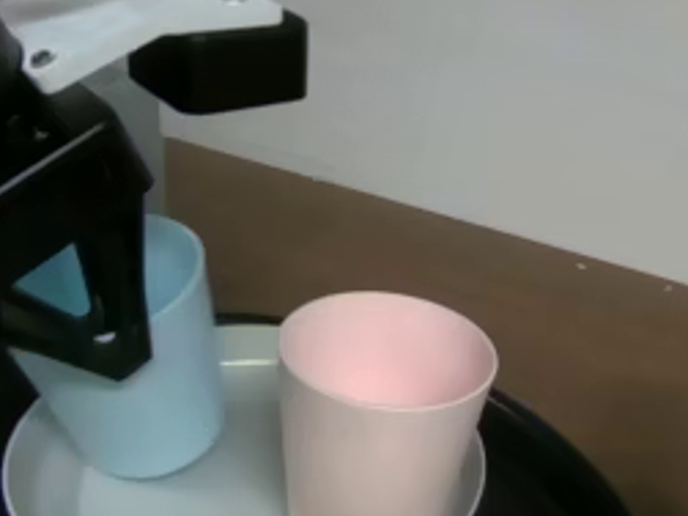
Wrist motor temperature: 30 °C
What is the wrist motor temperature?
30 °C
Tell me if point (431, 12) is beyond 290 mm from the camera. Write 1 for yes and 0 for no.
1
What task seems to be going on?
Picking up or placing a cup
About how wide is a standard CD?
A standard CD is about 12 centimeters wide.
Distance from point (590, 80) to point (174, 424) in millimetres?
383 mm
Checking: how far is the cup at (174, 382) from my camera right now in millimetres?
326 mm
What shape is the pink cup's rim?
Round
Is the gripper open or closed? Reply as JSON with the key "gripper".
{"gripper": "open"}
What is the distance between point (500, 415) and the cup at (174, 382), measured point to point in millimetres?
155 mm
